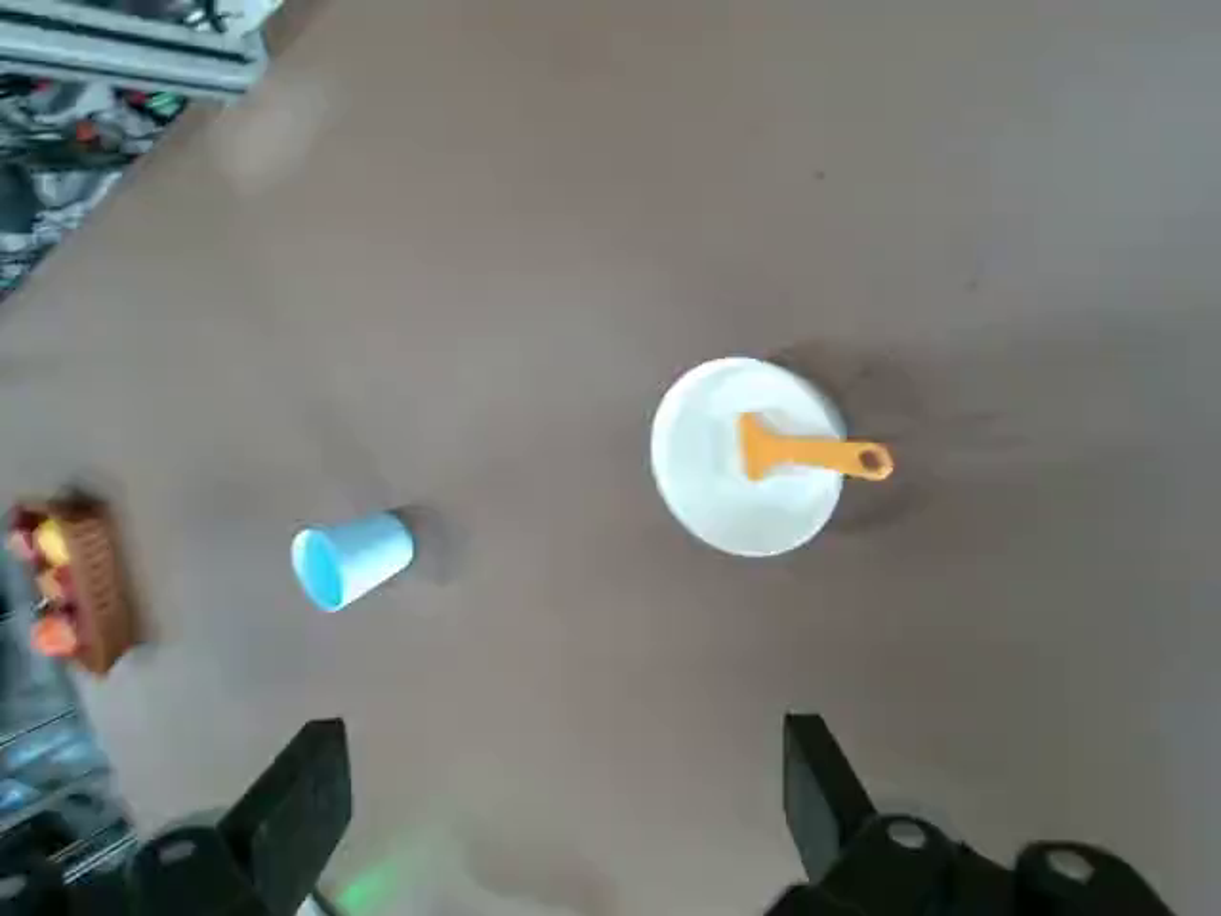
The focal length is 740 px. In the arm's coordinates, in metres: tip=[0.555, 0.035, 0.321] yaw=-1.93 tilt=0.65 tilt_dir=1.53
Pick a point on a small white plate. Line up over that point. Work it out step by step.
Small white plate: at (769, 516)
Spot straight below the gripper: (939, 416)
Error right in the image: about -0.083 m
Error up in the image: about -0.069 m
Image right, in the arm's axes = (cos(yaw), sin(yaw)) = (cos(-1.93), sin(-1.93)) = (-0.352, -0.936)
Image up, in the arm's axes = (-sin(yaw), cos(yaw)) = (0.936, -0.352)
Move = error right * image right + error up * image up = -0.083 * (-0.352, -0.936) + (-0.069) * (0.936, -0.352) = (-0.035, 0.102) m
Goal = tip + move = (0.555, 0.035) + (-0.035, 0.102) = (0.520, 0.137) m
Distance to move = sqrt((-0.035)^2 + 0.102^2) = 0.108 m
Already lined up (within 0.02 m)? 0.108 >= 0.02, so no
